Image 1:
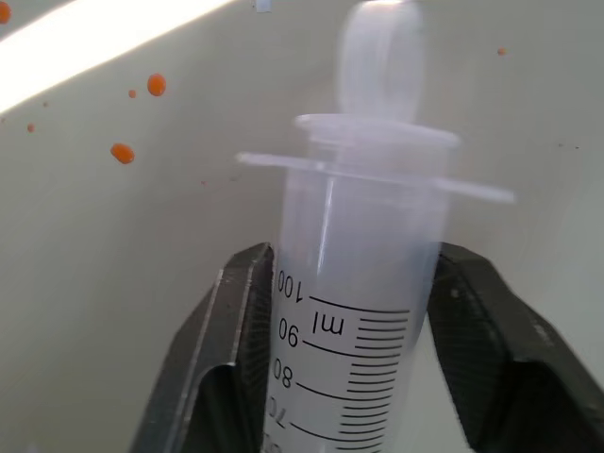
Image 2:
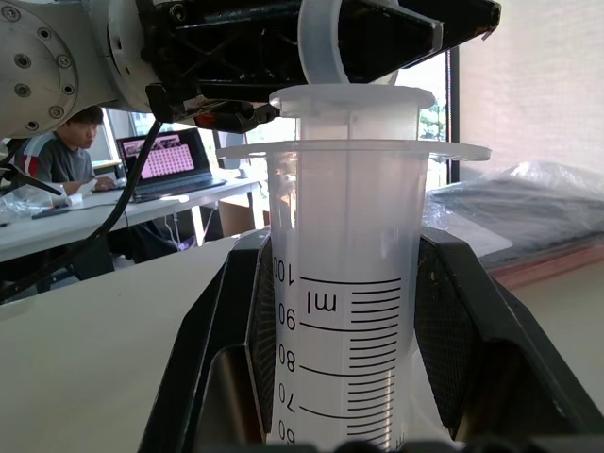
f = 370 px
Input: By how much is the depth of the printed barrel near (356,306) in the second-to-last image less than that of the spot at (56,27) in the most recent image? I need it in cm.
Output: 8 centimeters
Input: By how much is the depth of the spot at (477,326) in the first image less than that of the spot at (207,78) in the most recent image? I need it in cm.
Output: 5 centimeters
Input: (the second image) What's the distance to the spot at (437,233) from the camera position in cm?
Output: About 9 centimeters
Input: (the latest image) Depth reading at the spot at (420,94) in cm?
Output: About 8 centimeters
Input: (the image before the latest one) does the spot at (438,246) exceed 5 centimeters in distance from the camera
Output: Yes
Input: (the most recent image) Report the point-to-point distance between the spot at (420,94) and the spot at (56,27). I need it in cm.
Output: About 17 centimeters
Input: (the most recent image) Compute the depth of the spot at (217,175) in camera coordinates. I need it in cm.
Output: About 146 centimeters
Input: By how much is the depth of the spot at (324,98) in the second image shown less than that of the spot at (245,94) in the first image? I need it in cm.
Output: 3 centimeters
